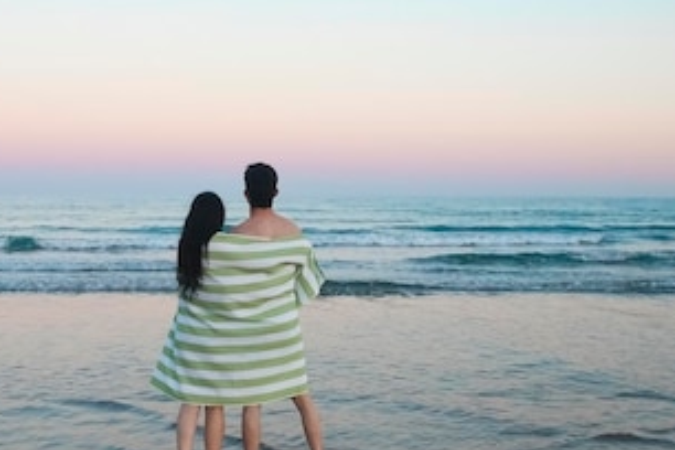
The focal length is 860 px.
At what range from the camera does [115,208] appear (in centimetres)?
5962

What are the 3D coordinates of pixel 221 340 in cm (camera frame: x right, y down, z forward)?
(-66, 66, 481)

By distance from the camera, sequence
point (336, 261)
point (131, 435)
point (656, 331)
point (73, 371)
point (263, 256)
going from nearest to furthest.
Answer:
point (263, 256), point (131, 435), point (73, 371), point (656, 331), point (336, 261)

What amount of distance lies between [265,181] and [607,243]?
101 ft

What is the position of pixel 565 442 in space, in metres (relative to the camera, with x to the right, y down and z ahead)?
(1.55, 1.50, 6.07)

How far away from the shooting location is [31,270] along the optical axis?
67.6 feet

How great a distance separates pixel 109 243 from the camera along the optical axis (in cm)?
3079

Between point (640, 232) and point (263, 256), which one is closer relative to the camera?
point (263, 256)

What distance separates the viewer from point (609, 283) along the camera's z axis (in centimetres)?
1885

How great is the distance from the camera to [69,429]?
605cm

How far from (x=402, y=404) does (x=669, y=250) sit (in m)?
25.6

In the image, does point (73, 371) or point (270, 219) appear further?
point (73, 371)

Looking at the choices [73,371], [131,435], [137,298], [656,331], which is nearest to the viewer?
[131,435]

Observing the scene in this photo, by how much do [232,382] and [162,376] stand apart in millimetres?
453

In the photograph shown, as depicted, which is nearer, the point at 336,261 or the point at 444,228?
the point at 336,261

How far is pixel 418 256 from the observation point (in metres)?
27.4

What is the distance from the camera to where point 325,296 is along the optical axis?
49.6 feet

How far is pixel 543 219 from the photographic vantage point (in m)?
52.0

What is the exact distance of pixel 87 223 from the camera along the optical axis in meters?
43.5

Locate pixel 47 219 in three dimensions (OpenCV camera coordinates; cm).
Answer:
(-1663, -33, 4781)

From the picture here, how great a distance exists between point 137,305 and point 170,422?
760 centimetres

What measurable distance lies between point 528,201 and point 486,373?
73.1 metres

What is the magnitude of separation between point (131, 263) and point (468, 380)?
1614 cm
